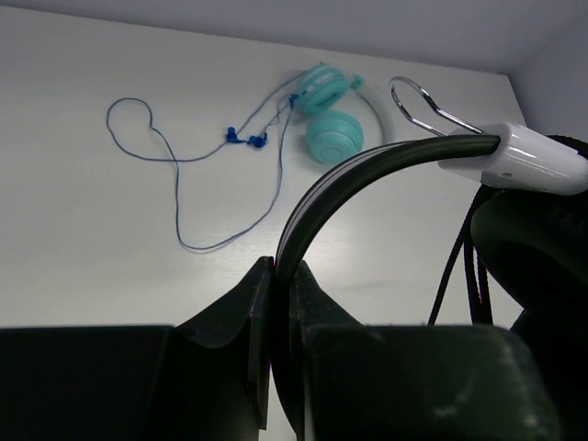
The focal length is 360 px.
Depth estimate for pixel x=194, y=52, please. In millimeters, please. Just the number.
565
Is the distance from the camera to pixel x=86, y=131 smaller than the distance from the camera to pixel x=411, y=210? True or false?
true
Would you say pixel x=557, y=215 or pixel x=505, y=82 is farther from the camera?
pixel x=505, y=82
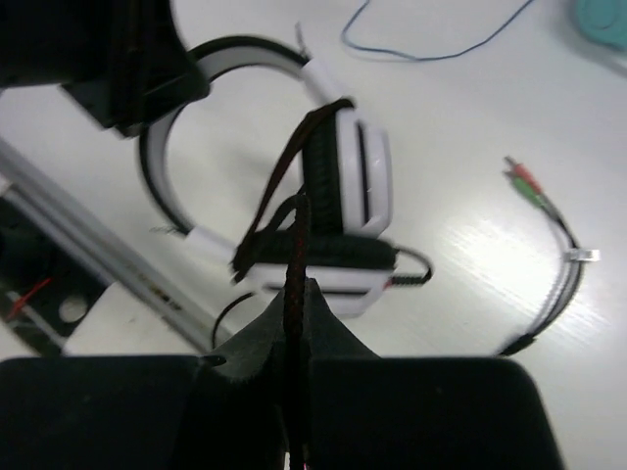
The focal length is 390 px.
Depth estimate for pixel x=434, y=175, please. In millimeters, please. Just the number.
388
Is the distance from the camera to pixel x=133, y=266 smaller than the distance from the camera to pixel x=6, y=115? True or false?
true
Would you say pixel x=219, y=260 or pixel x=549, y=286 is farther from the camera?
pixel x=549, y=286
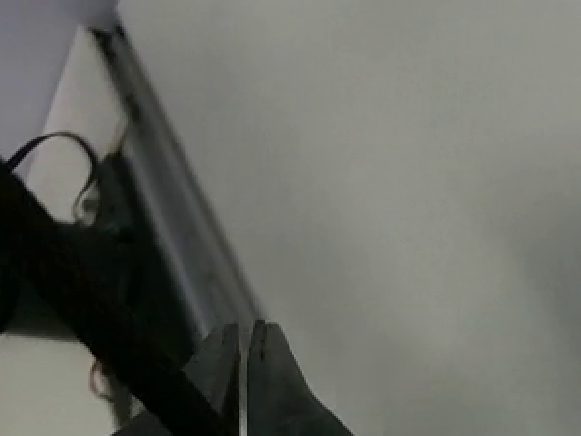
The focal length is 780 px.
Depth estimate for pixel x=85, y=179, please. In millimeters, please. Just the number.
519
Is the distance from the camera to pixel x=373, y=381 smaller than the distance from the camera to pixel x=77, y=393? True or false?
true
Would you say pixel x=344, y=167 or pixel x=265, y=26 is farther from the camera?
pixel x=265, y=26
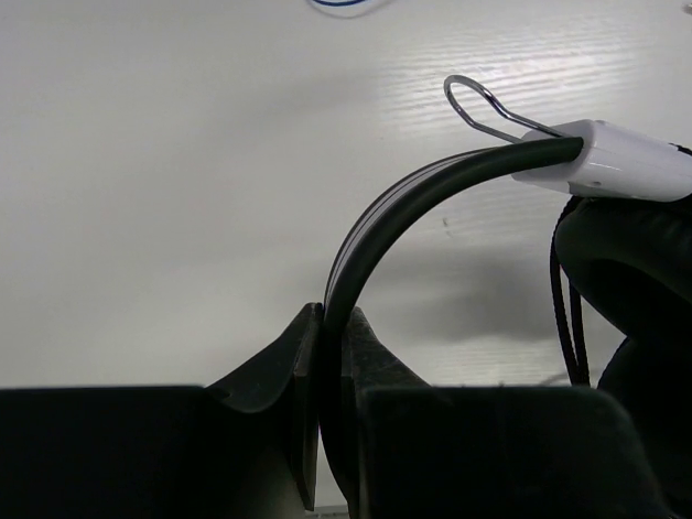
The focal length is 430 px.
Depth estimate for pixel x=150, y=195, please. In millimeters, please. Just the number.
285
Is the distance from the camera to pixel x=493, y=327 smaller than the distance from the camera to pixel x=284, y=372? True or false?
false
Would you say pixel x=596, y=122 or pixel x=253, y=252 is farther from the camera?
pixel x=253, y=252
